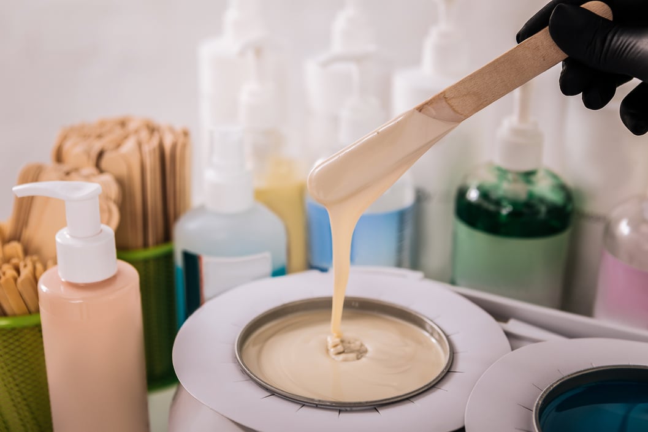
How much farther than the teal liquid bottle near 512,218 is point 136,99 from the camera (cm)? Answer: 17.9
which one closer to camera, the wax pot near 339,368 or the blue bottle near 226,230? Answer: wax pot
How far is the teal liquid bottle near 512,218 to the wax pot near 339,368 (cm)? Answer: 16.5
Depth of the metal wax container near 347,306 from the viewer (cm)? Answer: 56.7
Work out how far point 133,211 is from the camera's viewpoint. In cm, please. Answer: 61.7
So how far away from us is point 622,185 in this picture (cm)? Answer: 61.6
